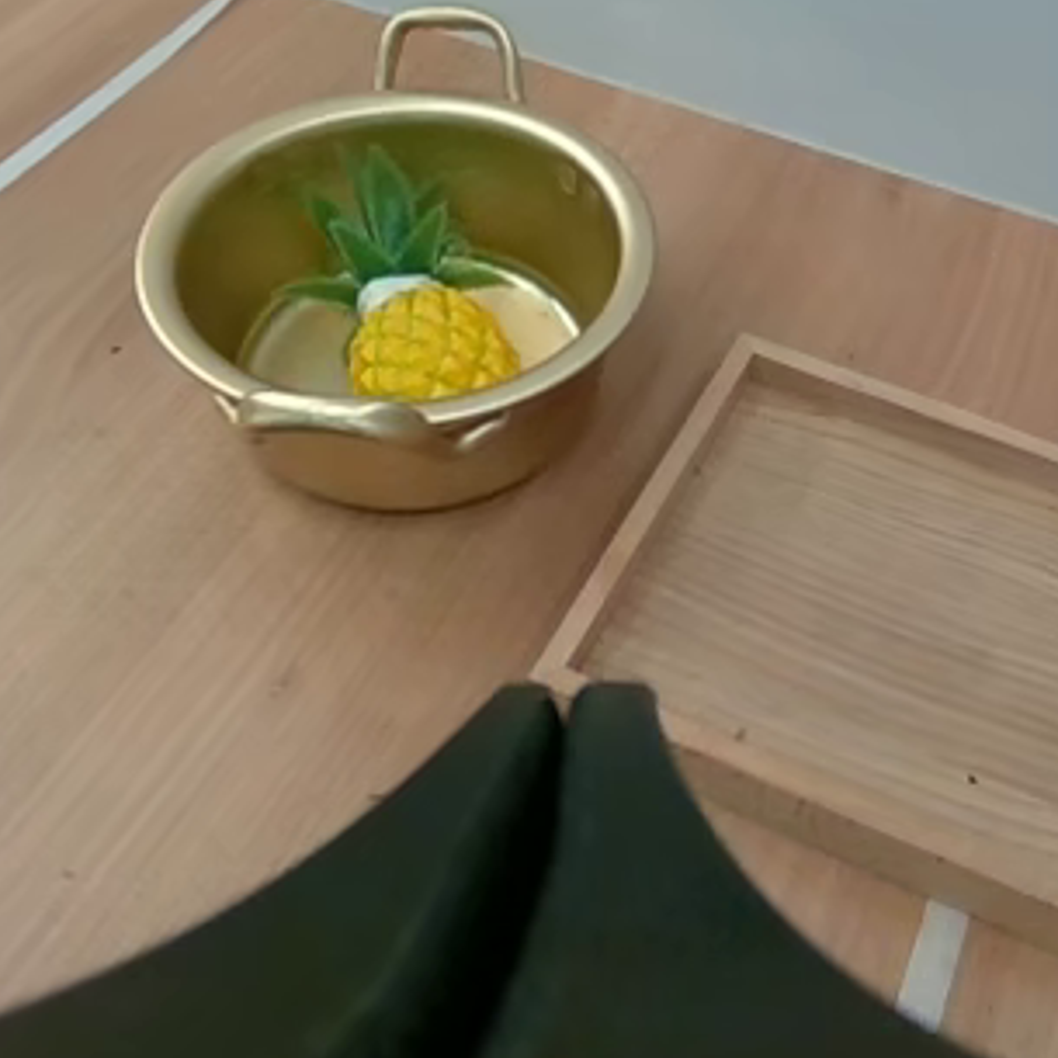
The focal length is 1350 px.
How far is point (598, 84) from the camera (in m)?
0.627
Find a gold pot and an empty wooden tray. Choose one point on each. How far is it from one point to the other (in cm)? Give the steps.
Gold pot: at (341, 456), depth ≈ 41.3 cm
Empty wooden tray: at (1045, 685), depth ≈ 41.3 cm
Gap in the image plane ≈ 22.8 cm
Depth gap = 41.3 − 41.3 = 0.0 cm
Straight-line distance = √(gap in the image plane² + depth gap²) = √(22.8² + 0.0²) = 22.8 cm
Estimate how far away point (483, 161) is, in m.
0.502
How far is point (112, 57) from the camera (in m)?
0.612
